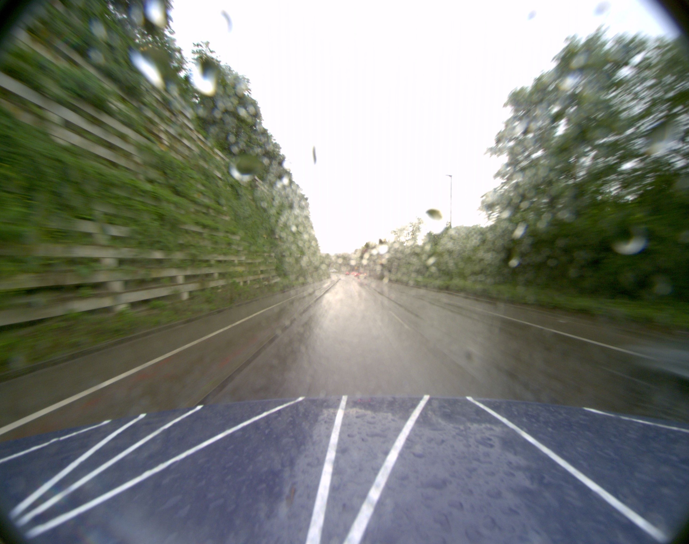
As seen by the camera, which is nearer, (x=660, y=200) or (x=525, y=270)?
(x=660, y=200)

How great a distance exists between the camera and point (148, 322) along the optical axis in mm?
6195

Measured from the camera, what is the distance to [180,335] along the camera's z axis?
597 cm

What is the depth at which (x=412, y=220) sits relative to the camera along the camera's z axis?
3597 centimetres

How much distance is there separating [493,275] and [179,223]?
14145mm

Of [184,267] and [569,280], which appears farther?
[569,280]

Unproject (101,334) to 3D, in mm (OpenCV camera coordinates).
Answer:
(-4871, 1198, 4830)

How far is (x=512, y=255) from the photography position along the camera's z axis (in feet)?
35.1

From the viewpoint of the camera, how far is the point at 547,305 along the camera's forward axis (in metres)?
7.69

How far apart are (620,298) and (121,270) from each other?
1465 cm

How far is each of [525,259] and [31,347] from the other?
14.9 metres

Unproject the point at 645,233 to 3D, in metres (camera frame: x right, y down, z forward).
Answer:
(6.80, -0.93, 5.49)

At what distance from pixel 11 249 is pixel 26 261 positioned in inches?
12.1

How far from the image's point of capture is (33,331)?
4.57m

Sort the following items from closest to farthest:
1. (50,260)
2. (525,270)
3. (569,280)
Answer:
(50,260)
(569,280)
(525,270)

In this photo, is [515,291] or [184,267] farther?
[515,291]

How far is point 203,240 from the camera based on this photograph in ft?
34.2

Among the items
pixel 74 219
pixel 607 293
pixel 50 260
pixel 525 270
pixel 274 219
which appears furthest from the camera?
pixel 274 219

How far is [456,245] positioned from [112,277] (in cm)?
2036

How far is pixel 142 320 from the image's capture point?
6447 millimetres

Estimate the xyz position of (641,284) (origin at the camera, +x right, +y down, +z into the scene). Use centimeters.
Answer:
(911, 28, 745)

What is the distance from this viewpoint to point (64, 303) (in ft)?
16.5

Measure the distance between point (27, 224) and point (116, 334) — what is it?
2478 mm
